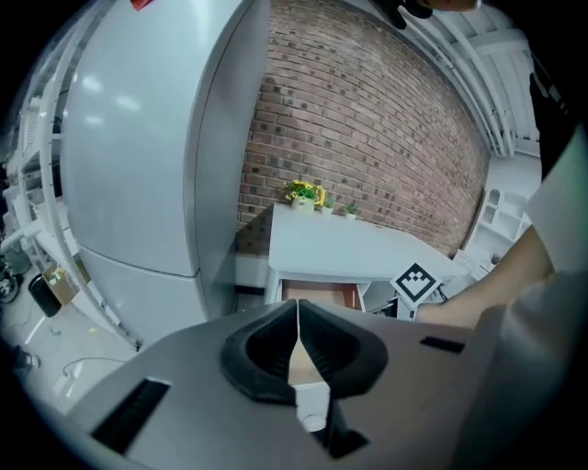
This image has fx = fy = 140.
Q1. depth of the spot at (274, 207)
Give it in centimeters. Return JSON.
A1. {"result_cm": 67.8}

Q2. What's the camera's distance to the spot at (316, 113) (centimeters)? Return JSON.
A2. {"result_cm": 61.4}

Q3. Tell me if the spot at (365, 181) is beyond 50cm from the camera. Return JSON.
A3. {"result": true}

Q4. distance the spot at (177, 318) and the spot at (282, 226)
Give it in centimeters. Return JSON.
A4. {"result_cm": 43.9}

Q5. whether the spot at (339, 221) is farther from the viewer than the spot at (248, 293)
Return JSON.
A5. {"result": false}

